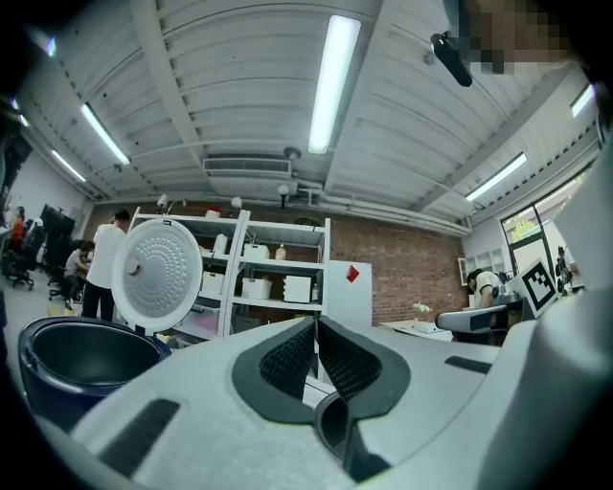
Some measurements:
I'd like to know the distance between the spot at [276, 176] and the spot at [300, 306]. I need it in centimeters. 165 cm.
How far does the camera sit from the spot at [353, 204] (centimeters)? 211 cm.
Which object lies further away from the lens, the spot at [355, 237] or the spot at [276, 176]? The spot at [355, 237].
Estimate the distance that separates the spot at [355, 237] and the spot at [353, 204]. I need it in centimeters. 56 cm.
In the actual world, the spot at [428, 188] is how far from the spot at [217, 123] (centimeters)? 326 cm.
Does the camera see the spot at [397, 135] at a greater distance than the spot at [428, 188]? No.
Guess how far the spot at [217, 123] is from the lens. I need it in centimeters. 124 cm.
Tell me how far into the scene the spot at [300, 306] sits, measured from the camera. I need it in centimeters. 131 cm.
